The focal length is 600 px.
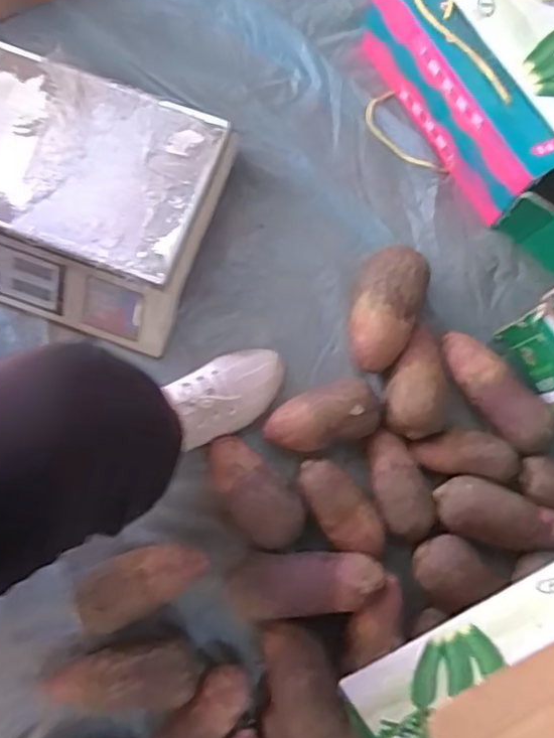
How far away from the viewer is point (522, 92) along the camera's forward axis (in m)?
0.72

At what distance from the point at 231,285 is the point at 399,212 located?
0.844 ft

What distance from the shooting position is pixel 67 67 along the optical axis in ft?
2.45

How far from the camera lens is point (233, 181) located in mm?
832

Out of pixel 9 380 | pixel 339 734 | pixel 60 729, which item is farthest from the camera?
pixel 60 729

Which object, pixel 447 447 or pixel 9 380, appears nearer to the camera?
pixel 9 380

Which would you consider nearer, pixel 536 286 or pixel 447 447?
pixel 447 447

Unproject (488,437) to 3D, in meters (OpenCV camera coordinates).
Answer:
(0.263, 0.084, 0.746)

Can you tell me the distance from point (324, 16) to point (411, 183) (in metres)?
0.30

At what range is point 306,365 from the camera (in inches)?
30.85

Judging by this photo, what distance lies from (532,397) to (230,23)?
69.5 cm

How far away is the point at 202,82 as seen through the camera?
845mm

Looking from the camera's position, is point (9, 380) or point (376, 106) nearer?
point (9, 380)

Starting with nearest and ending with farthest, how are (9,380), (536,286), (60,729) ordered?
(9,380) < (60,729) < (536,286)

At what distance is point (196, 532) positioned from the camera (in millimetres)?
763

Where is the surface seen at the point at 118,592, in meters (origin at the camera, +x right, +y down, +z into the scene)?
(-0.178, 0.250, 0.678)

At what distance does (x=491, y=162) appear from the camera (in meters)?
0.75

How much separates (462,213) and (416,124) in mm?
149

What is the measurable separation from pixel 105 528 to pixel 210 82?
27.17 inches

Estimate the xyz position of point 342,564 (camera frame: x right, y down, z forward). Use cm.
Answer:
(7.5, 22.1, 68.3)

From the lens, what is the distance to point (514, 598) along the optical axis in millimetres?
552

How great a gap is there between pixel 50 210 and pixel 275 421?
14.75 inches

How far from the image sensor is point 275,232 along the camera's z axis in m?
0.82
